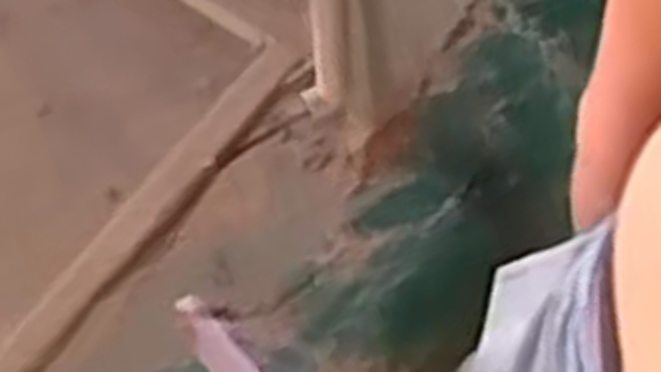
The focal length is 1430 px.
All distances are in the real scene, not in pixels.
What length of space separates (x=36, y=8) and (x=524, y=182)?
0.660m

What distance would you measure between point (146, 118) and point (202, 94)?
7.8 cm

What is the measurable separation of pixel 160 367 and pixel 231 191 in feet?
0.735

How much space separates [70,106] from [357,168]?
37.8cm

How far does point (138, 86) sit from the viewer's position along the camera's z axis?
6.457ft

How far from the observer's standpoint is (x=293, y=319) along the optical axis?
5.450ft

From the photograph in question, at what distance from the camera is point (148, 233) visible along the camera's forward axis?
1569mm

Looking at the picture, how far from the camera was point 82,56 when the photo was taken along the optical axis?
192.0 centimetres

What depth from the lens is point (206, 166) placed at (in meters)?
1.600

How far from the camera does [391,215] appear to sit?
1718 mm

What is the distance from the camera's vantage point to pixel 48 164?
180.6cm

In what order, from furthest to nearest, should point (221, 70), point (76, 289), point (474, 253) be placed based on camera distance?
point (221, 70)
point (474, 253)
point (76, 289)

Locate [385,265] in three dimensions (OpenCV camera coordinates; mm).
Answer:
(64, 93, 1678)

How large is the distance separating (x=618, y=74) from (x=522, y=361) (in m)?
0.176

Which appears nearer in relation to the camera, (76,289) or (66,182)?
(76,289)

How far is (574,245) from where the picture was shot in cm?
70.0

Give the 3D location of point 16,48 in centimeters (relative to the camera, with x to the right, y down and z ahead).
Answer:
(-39.4, -17.3, 187.1)

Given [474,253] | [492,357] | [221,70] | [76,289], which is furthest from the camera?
[221,70]

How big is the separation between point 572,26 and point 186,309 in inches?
24.32

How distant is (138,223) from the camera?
5.154 ft

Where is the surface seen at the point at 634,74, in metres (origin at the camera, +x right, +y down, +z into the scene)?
(0.130, -0.048, 0.609)

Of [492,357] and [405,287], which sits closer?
[492,357]
